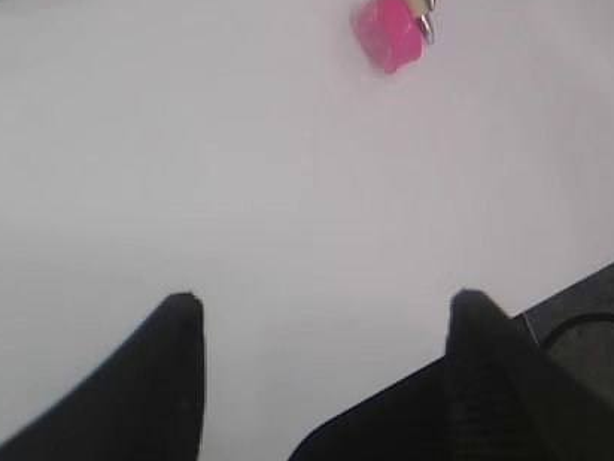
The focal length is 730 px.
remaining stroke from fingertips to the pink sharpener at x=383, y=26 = 26.1 centimeters.
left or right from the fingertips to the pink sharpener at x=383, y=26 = Right.
